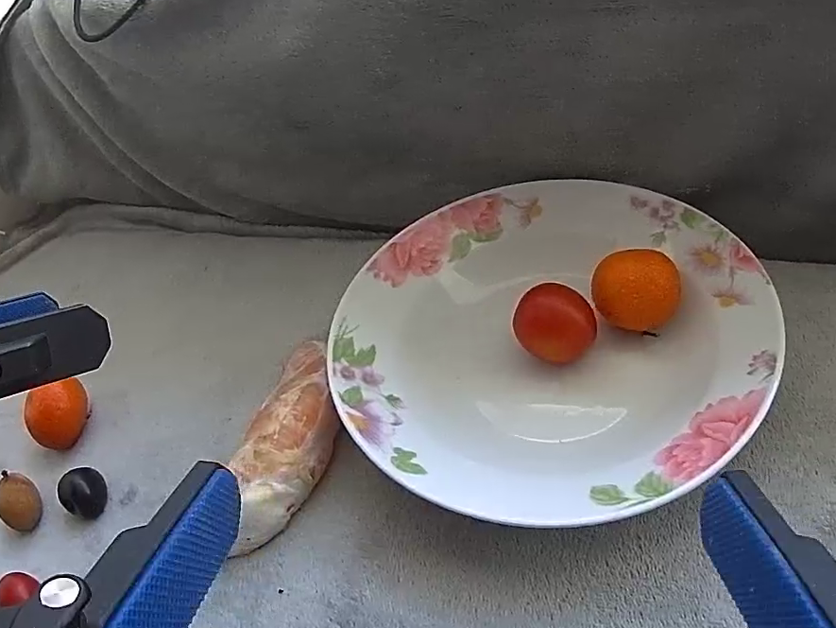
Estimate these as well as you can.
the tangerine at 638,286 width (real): 1.5 in
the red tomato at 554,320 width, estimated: 1.3 in
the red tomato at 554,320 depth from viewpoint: 8.6 in
